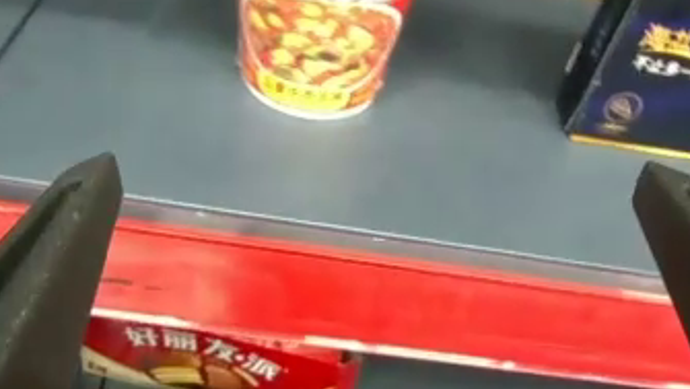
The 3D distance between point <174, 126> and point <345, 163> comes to three inches.
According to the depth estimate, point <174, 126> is twelve inches from the camera.
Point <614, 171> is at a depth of thirteen inches.
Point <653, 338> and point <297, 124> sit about seven inches from each other.
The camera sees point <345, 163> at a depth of twelve inches.
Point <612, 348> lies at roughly eleven inches from the camera.
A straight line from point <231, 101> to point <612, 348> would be eight inches long.
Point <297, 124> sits twelve inches from the camera.
